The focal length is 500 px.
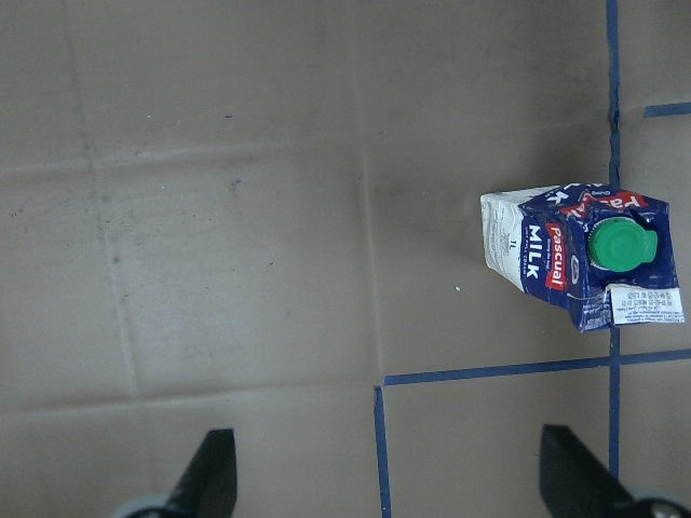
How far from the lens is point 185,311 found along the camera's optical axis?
49.1 cm

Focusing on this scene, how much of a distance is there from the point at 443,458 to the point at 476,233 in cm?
23.4

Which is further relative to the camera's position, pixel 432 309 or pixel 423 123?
pixel 432 309

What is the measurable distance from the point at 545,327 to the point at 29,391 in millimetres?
522

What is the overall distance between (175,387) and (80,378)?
0.096m

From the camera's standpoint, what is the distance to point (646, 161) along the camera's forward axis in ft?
1.525

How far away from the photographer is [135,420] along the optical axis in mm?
511

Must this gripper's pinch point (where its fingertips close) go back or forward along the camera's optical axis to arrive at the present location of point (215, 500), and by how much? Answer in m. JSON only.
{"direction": "back", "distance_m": 0.035}

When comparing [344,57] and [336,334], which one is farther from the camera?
[336,334]

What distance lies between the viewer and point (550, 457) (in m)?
0.138

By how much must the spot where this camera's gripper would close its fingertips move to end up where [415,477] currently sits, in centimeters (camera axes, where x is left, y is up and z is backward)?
(-5.9, -16.8, -36.0)

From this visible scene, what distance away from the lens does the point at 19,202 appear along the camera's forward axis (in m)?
0.473

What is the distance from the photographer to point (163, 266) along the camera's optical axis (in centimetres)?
48.4

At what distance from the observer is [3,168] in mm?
468

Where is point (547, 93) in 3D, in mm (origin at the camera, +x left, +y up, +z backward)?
(-183, 152, -455)

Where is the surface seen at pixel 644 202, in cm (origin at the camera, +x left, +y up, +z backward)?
(-18.4, 3.6, -30.9)

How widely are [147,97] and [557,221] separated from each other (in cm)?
36.6

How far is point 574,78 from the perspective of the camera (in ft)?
1.484

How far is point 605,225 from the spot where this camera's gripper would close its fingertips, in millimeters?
205

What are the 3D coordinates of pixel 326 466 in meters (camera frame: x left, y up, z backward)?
(0.021, -0.214, -0.519)

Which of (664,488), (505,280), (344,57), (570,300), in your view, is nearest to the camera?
(570,300)

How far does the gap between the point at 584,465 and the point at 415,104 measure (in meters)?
0.388

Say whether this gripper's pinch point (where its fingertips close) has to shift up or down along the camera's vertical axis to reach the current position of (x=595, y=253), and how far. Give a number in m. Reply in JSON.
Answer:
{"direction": "up", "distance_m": 0.062}

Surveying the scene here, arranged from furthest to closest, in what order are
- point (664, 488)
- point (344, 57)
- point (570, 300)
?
point (664, 488)
point (344, 57)
point (570, 300)

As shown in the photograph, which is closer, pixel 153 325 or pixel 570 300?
pixel 570 300

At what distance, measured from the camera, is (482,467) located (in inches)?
20.42

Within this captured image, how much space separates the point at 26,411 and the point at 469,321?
18.04 inches
